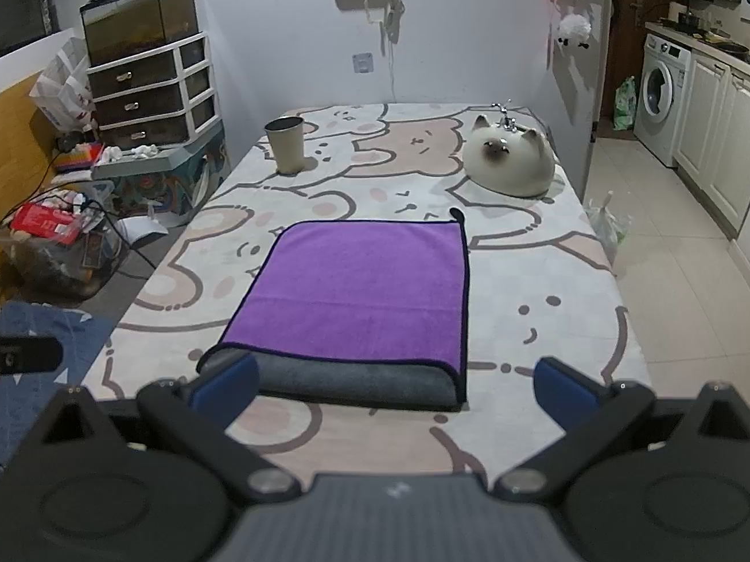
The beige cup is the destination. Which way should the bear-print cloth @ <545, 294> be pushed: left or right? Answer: left
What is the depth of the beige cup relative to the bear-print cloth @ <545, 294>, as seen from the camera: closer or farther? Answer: farther
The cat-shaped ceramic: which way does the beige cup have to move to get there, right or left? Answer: right
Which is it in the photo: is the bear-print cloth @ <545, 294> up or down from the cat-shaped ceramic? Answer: down
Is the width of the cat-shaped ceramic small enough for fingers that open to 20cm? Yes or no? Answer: Yes.
